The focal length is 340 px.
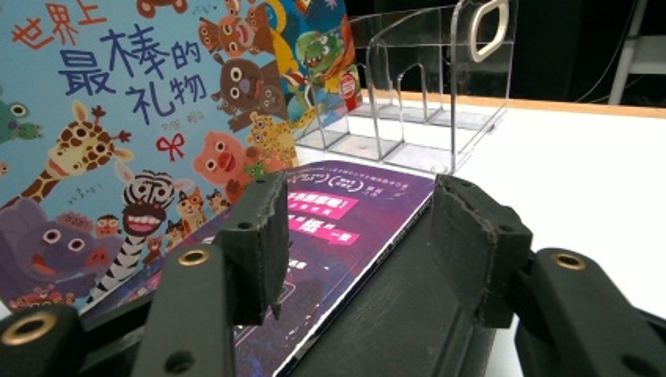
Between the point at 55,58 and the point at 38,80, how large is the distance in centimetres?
1.6

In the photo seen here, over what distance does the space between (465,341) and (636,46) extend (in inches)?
70.76

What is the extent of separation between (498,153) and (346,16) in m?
0.273

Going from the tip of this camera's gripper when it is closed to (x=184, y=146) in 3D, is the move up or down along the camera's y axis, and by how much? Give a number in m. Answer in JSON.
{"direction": "up", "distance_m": 0.039}

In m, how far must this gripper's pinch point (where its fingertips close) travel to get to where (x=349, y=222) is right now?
0.106

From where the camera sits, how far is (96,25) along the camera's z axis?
21.3 cm

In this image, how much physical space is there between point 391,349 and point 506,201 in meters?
0.177

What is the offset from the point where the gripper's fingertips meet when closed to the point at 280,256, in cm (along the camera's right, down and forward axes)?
(-2.3, 1.2, -2.0)

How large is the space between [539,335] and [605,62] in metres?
1.954

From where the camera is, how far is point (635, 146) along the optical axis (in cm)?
29.8

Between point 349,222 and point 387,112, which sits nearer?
point 349,222

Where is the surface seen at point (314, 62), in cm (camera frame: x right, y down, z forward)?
(-2.2, -16.3, 43.9)

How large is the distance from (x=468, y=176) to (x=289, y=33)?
26.5 cm

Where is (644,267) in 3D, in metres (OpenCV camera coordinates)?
(0.183, 0.047, 0.199)

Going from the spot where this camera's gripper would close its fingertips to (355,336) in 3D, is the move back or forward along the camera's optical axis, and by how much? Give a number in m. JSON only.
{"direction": "forward", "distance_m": 0.045}

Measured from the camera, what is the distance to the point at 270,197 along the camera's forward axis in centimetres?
9.0

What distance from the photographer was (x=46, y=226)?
0.213 metres

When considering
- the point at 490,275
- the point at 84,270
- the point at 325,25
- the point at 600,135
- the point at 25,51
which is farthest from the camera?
the point at 325,25

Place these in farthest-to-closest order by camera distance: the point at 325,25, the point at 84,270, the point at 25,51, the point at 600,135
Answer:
the point at 325,25 → the point at 600,135 → the point at 84,270 → the point at 25,51

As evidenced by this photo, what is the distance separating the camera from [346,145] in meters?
0.408

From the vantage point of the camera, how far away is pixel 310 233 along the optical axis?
0.712ft

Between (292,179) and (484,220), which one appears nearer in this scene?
(484,220)

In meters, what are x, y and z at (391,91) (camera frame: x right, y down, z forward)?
(0.061, -0.098, 0.347)

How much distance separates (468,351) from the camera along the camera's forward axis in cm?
14.4

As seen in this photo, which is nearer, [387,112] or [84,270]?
[84,270]

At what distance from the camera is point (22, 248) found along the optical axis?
0.207 meters

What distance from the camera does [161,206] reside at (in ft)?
0.865
